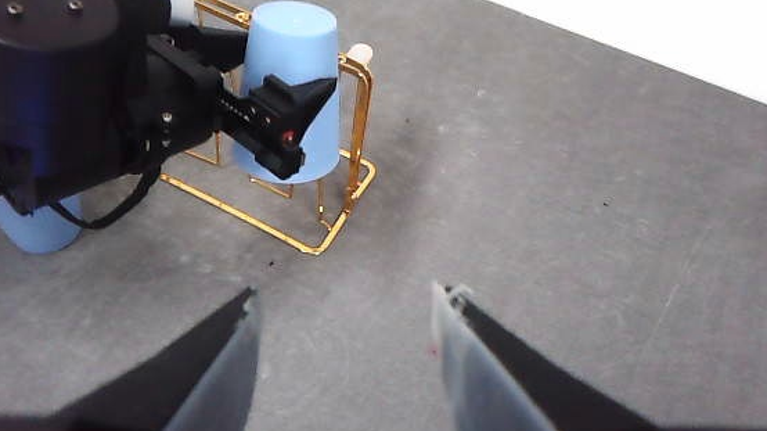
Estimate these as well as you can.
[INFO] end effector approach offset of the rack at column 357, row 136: 37.7 cm
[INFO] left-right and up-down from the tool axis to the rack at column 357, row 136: 0.1 cm left; 7.8 cm down
